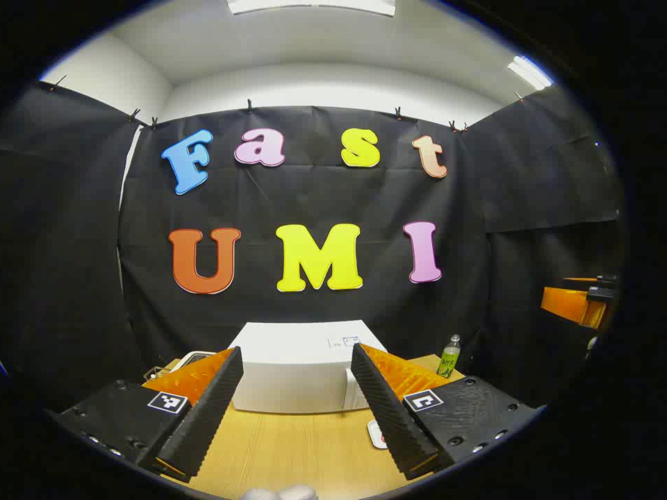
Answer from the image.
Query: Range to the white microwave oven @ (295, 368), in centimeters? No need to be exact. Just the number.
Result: 40
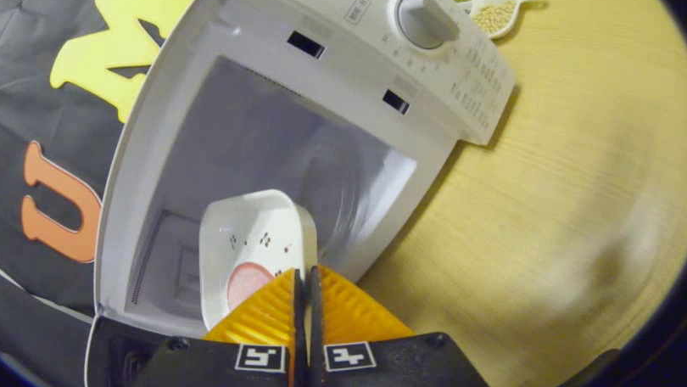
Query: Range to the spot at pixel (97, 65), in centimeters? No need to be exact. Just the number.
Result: 33
